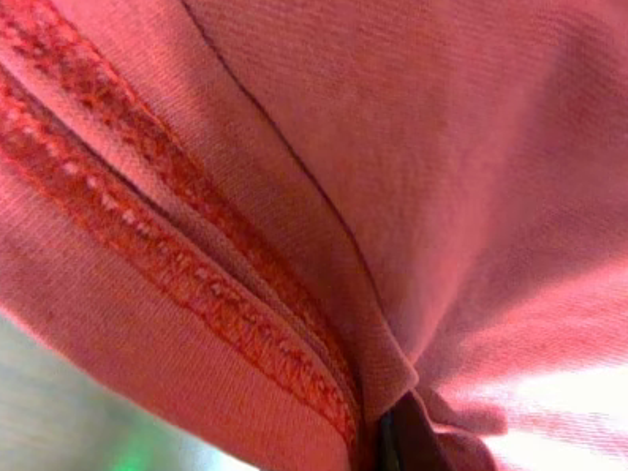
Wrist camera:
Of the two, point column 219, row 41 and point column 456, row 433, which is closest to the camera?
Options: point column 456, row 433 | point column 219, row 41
point column 219, row 41

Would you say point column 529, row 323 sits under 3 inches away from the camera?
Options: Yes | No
No

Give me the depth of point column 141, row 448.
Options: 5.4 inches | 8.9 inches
5.4 inches

